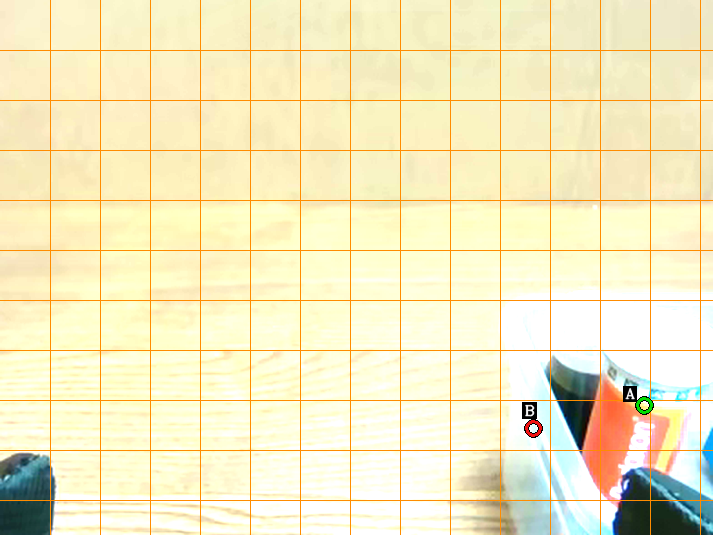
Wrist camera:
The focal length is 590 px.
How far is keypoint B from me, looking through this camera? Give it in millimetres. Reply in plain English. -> Maybe 216 millimetres.
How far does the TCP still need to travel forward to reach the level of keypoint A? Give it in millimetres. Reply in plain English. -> Still 67 millimetres.
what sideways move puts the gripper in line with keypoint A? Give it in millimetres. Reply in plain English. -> It's 91 millimetres to the right.
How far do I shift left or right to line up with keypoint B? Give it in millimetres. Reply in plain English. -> Looks like 74 millimetres to the right.
